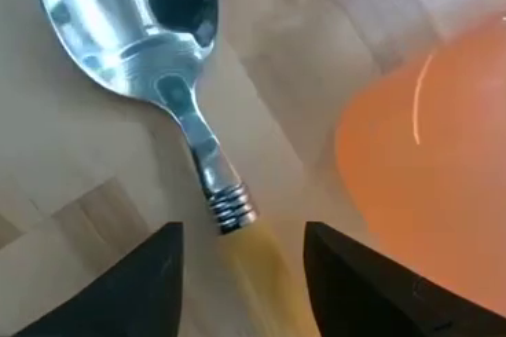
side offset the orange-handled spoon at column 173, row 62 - 2 cm left
